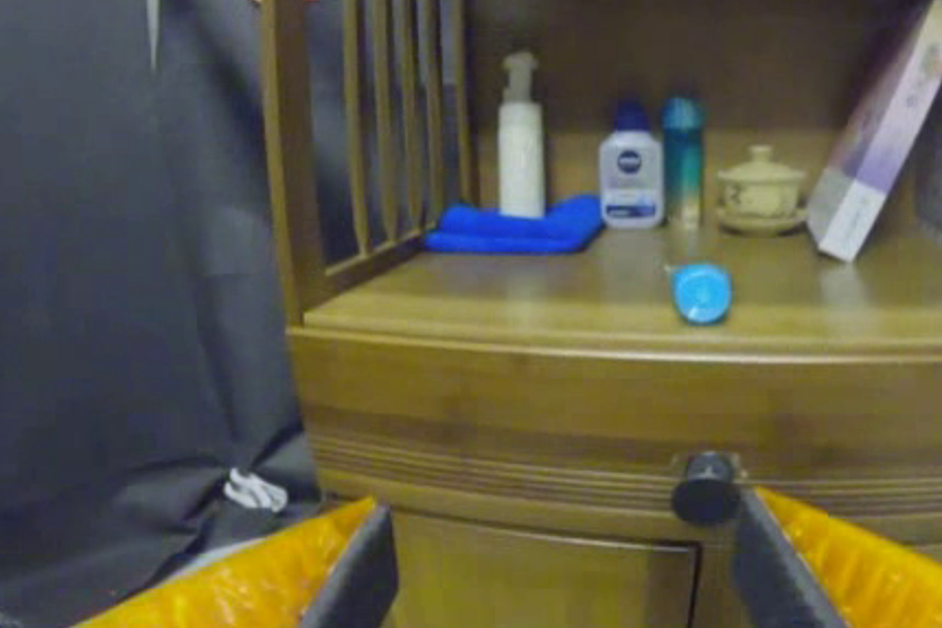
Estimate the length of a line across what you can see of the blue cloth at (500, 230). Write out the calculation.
Actual span ≈ 16.0 cm
Edges: (425, 237), (601, 221)
Span in the image = √((601 - 425)² + (237 - 221)²) = 177 px
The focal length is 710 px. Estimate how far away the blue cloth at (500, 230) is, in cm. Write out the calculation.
Distance from the camera = focal length · actual span / span in the image = 710 · 16.0 / 177 = 64.2 cm
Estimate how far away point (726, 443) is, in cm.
37.3
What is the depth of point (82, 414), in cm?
99.0
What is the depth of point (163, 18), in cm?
109.6
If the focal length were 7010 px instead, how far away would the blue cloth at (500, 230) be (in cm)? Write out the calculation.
Distance from the camera = focal length · actual span / span in the image = 7010 · 16.0 / 177 = 633.7 cm
